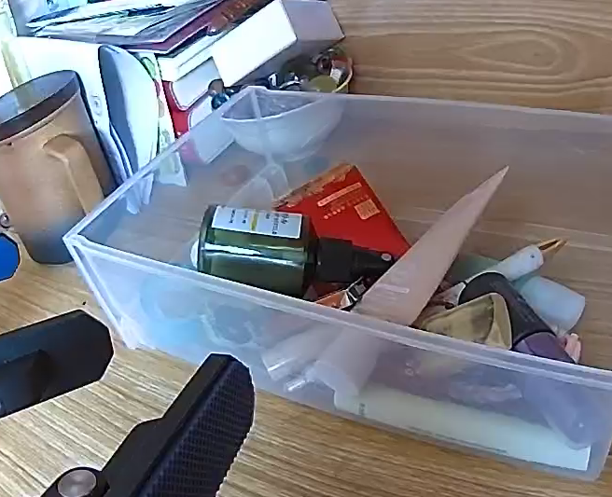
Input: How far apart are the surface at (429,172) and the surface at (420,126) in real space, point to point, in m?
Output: 0.031m
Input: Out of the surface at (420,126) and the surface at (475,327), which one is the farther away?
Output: the surface at (420,126)
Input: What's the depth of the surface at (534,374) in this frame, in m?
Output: 0.155m
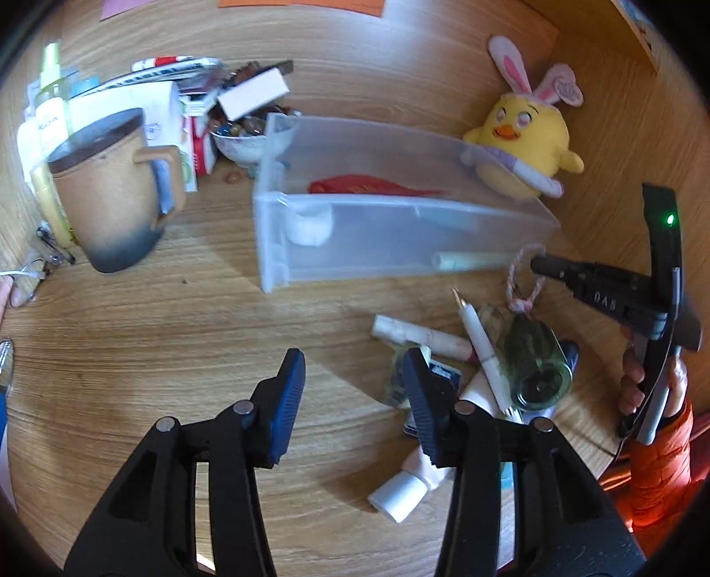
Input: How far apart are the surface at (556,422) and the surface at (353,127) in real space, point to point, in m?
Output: 0.329m
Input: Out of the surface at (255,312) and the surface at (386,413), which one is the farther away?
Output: the surface at (255,312)
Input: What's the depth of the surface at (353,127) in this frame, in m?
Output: 0.247m
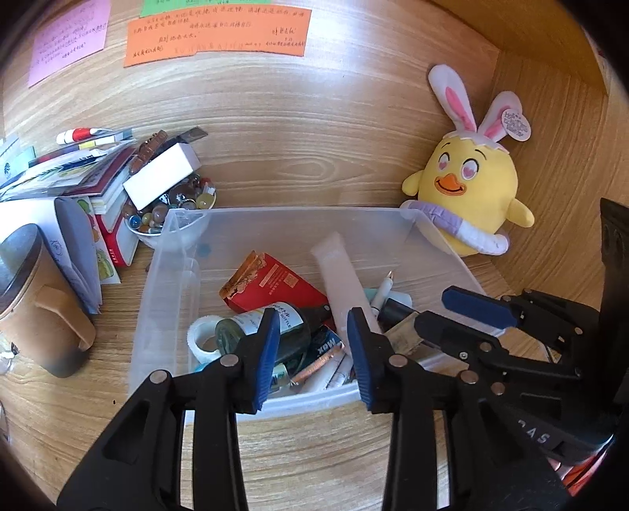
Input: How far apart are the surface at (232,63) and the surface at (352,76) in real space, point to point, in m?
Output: 0.143m
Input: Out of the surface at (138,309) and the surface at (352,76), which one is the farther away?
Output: the surface at (352,76)
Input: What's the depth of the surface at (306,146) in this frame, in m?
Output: 0.289m
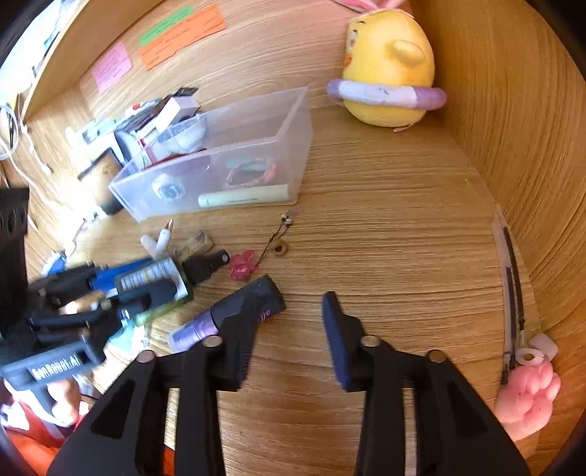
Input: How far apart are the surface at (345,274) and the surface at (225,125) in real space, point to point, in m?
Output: 0.290m
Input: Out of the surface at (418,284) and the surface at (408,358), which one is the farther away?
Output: the surface at (418,284)
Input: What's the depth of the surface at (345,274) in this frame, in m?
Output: 0.154m
